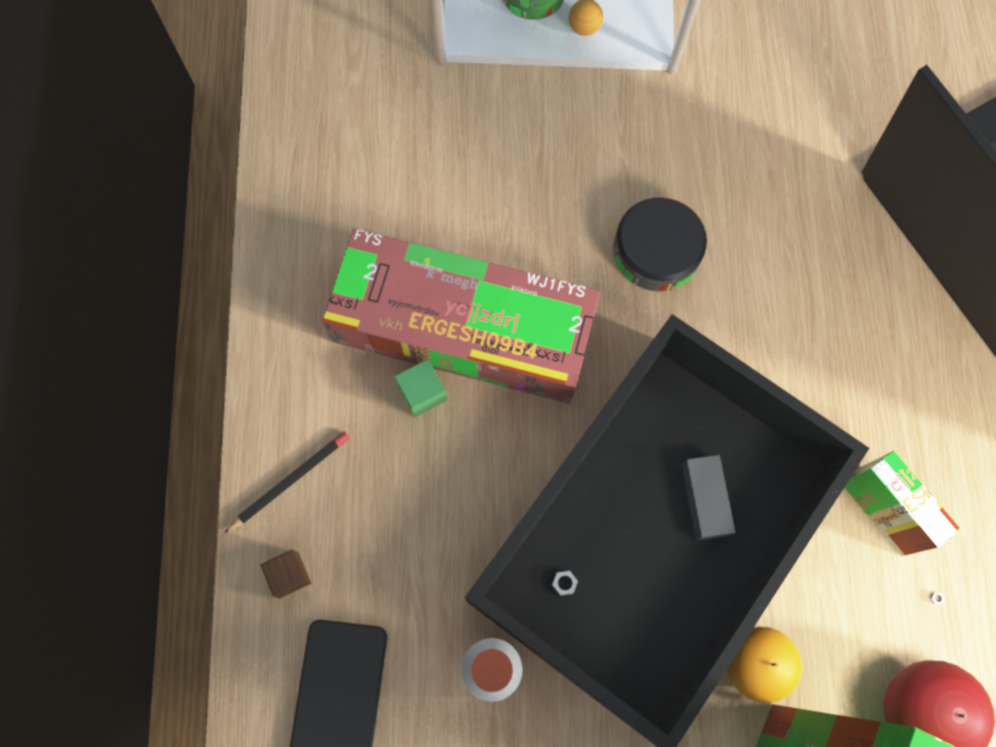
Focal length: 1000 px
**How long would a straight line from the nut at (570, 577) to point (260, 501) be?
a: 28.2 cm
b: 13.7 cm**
a: 28.2 cm

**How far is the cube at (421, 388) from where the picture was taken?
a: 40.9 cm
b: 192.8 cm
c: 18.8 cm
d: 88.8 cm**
d: 88.8 cm

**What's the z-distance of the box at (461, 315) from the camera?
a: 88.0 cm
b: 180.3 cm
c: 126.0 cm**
a: 88.0 cm

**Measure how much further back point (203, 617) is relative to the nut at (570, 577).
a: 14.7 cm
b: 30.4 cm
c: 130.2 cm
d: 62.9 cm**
d: 62.9 cm

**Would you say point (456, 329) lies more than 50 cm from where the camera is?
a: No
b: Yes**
b: Yes

